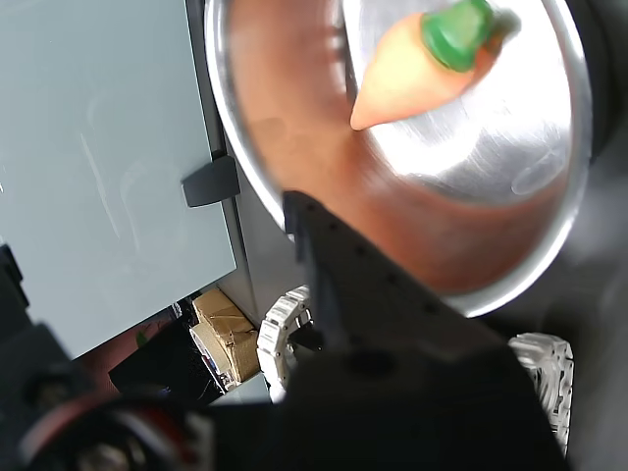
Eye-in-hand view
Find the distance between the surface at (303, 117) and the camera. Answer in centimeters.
26.6 centimeters.
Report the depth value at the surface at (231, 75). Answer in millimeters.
237 millimeters.
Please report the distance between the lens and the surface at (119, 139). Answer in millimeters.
404 millimeters.
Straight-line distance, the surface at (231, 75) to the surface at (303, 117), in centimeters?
5.6 centimeters.
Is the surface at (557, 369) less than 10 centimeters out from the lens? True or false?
False.
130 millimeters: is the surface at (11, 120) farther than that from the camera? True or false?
True.
